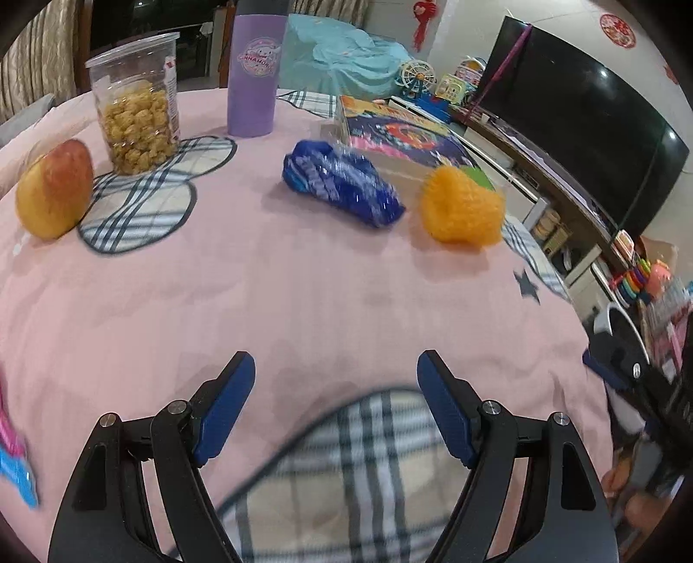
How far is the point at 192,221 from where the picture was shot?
18.3cm

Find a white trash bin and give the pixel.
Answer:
(619, 318)

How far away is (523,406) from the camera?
147mm

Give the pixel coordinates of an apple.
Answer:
(56,191)

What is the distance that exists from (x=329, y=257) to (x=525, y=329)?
18.5cm

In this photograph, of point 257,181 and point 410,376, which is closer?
point 410,376

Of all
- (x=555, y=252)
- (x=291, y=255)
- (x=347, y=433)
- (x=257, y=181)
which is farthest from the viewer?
(x=555, y=252)

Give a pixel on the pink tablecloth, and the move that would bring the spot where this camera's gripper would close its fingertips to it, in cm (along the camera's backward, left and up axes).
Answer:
(303, 295), offset (-3.6, 1.8, 2.8)

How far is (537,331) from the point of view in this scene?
19.5cm

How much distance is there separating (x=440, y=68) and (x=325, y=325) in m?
2.05

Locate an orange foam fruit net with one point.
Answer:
(464,208)

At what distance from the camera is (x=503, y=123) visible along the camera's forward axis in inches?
42.13

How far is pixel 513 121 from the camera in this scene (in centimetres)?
100.9

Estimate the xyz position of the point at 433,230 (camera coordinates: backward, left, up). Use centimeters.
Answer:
(-22.1, -8.8, 4.8)

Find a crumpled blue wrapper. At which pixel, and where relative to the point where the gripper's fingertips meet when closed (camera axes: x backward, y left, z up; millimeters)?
[342,189], offset (-67, -7, 108)

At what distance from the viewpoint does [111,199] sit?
18.0 cm

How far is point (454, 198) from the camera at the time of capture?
0.631 ft

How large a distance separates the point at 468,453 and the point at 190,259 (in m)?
0.18

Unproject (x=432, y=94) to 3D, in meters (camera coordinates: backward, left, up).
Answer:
(-1.309, -0.633, 1.219)

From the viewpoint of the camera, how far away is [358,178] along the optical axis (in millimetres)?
194

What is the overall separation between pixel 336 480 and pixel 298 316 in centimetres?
9.5

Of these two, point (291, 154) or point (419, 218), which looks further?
point (419, 218)

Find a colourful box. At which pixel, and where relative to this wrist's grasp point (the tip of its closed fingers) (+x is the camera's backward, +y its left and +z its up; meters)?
[399, 134], offset (-0.133, -0.074, 0.205)
